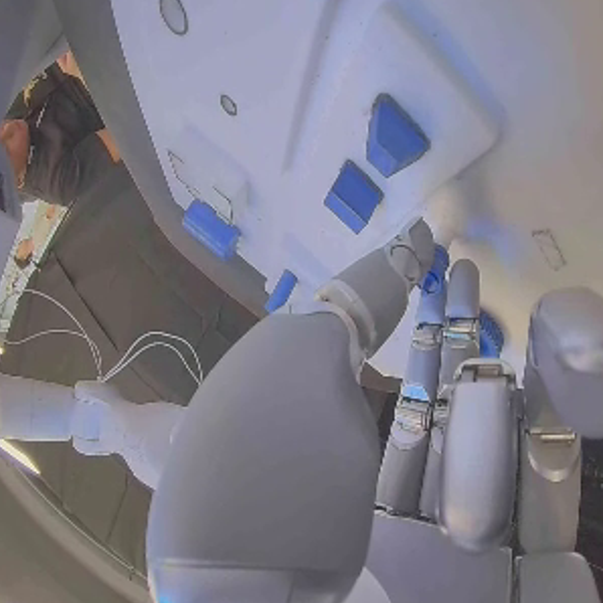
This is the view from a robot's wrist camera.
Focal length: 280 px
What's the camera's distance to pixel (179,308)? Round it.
51 inches

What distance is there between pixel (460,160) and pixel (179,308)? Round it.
55 inches

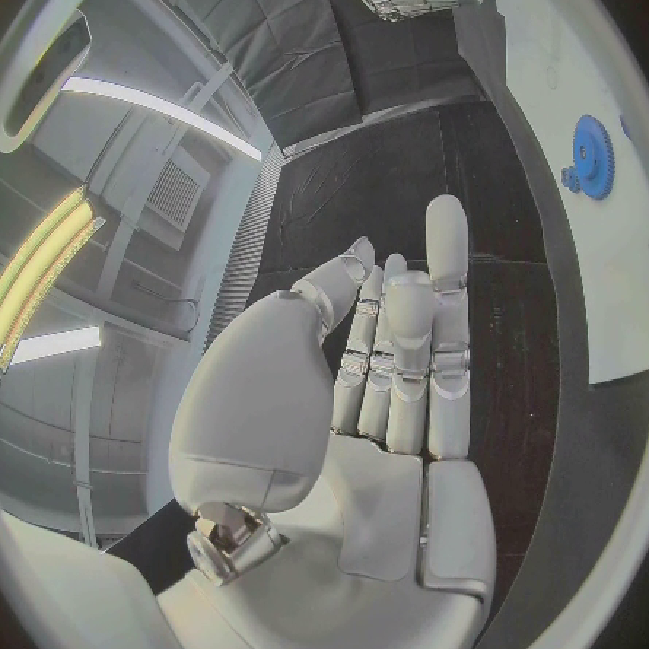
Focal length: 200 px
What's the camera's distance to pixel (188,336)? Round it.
58 inches

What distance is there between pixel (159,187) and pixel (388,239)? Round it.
76 inches

